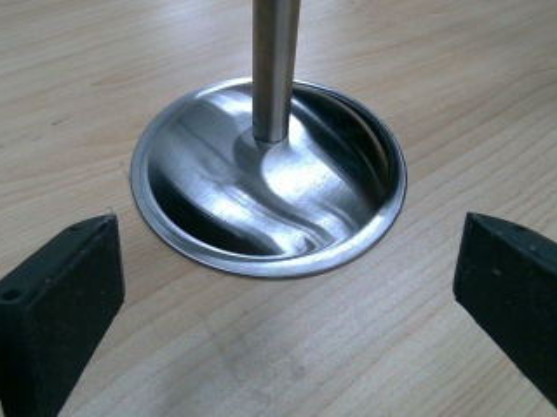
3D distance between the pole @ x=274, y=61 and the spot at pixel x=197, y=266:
9 cm
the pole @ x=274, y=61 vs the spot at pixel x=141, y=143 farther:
The spot at pixel x=141, y=143
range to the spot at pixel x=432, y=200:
20 cm
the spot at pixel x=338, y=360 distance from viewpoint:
15 cm
